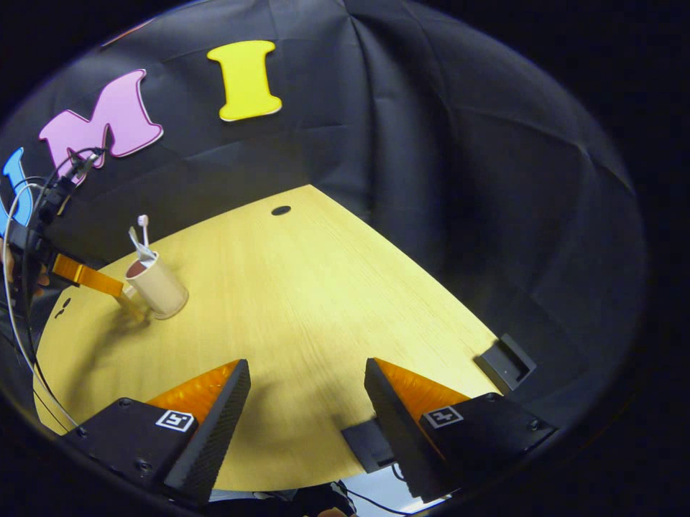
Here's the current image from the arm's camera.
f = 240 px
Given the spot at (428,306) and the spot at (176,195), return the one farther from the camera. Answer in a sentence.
The spot at (176,195) is further away.

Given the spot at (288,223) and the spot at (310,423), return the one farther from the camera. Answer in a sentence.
The spot at (288,223) is further away.

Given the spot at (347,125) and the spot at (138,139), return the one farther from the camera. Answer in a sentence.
The spot at (347,125) is further away.

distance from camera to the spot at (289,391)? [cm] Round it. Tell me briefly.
Somewhere near 21 cm.

